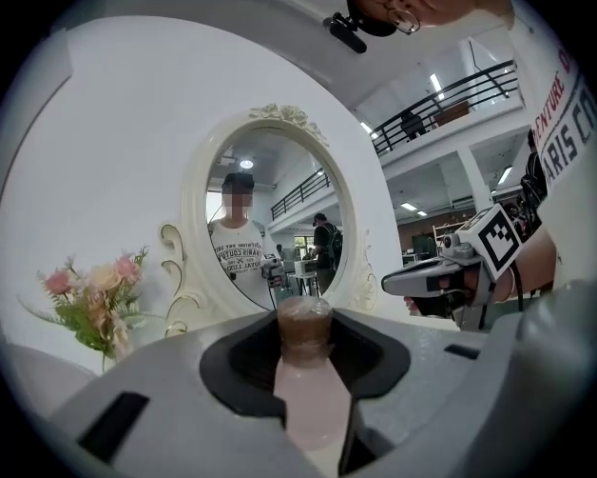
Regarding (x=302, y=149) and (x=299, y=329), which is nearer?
(x=299, y=329)

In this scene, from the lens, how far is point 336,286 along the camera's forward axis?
43.9cm

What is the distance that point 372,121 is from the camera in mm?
4022

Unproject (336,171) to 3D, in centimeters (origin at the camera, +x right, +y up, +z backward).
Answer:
(14.4, 25.8, -51.2)

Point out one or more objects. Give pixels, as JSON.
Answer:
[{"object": "small container", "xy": [304, 365]}]

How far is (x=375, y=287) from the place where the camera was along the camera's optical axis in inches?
20.39

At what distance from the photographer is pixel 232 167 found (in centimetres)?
31.6

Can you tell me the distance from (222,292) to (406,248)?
277.24 inches

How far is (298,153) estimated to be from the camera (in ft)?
1.514

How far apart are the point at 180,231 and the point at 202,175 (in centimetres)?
12.0

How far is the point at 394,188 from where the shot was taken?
2.979m

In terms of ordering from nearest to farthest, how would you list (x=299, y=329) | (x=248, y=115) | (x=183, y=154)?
1. (x=299, y=329)
2. (x=183, y=154)
3. (x=248, y=115)

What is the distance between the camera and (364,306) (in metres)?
0.465

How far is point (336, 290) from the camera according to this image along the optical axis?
42.4cm

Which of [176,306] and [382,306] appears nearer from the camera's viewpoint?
[176,306]

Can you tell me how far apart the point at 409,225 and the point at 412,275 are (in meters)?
7.029

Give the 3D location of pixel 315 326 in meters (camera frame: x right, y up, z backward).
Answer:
(0.010, -0.051, -0.077)

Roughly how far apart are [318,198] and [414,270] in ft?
1.248
